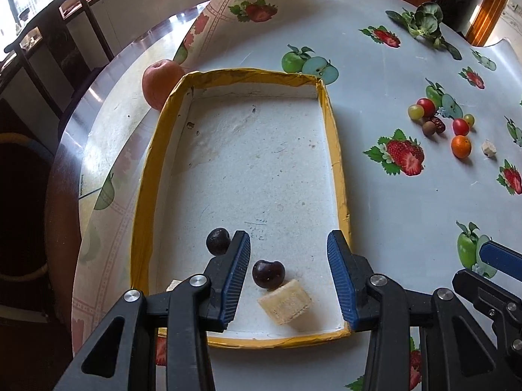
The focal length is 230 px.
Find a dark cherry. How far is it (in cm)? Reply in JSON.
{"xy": [267, 273], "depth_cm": 18.1}
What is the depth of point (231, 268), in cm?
8.7
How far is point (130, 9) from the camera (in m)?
0.721
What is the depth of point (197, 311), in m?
0.063
